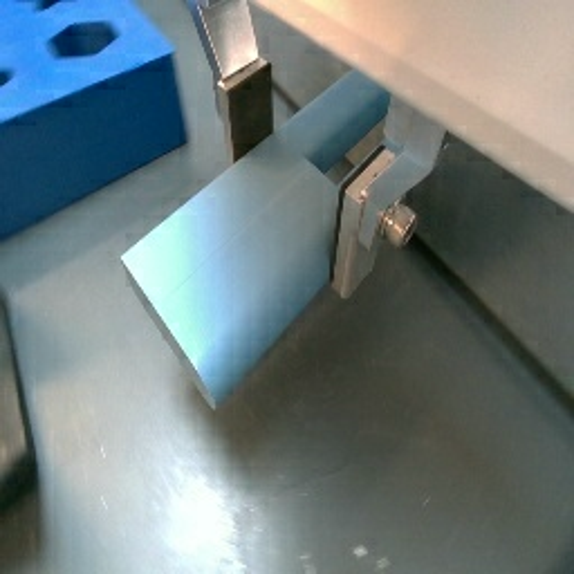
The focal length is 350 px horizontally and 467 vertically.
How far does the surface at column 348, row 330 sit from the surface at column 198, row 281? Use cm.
8.7
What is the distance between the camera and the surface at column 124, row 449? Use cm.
15.0
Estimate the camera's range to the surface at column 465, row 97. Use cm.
6.2
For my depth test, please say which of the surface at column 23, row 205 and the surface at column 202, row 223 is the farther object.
surface at column 23, row 205
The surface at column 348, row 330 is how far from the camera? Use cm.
17.9
